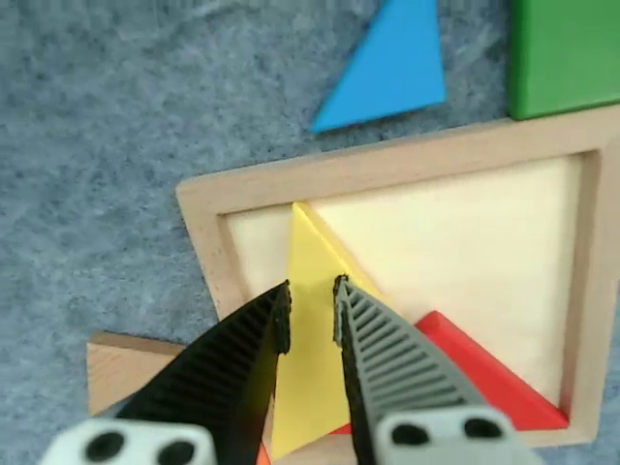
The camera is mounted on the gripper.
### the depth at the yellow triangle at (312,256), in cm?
~12.7 cm

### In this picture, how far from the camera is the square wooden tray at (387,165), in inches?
~4.6 in

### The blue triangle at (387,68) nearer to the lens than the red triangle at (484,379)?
yes

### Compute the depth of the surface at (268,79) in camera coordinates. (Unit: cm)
~11.5 cm

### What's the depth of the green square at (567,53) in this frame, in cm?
~10.1 cm

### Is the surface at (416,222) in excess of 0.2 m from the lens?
no

